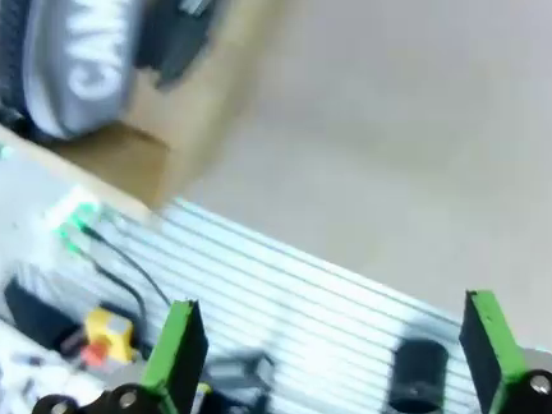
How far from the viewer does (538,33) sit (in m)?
0.229

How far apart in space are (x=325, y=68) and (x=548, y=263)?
0.725 feet

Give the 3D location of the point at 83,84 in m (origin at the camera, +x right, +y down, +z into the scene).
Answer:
(-0.133, -0.082, 0.294)

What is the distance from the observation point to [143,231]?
2.044 ft

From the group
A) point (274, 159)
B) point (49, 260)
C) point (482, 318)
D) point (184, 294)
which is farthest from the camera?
point (184, 294)

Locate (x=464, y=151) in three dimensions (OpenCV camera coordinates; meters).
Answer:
(0.123, -0.036, 0.285)

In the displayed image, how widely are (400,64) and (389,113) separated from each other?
0.034m

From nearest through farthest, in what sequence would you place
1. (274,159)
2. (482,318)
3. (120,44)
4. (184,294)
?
(482,318) → (120,44) → (274,159) → (184,294)

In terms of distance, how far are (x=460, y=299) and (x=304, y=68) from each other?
0.722 ft

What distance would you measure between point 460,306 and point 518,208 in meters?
0.103

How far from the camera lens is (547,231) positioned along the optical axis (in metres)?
0.296

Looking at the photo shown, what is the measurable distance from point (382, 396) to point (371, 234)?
1.449 ft

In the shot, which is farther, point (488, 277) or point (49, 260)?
point (49, 260)

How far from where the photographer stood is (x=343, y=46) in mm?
274

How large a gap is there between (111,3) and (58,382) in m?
0.728

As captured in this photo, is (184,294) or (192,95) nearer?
(192,95)

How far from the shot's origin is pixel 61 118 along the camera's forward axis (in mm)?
284

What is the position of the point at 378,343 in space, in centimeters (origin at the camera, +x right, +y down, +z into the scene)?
(13.9, 18.8, 61.0)

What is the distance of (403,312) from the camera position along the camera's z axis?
0.568 metres

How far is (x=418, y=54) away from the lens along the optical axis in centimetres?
26.1

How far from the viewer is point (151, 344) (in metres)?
0.767

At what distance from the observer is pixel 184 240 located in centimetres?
60.9
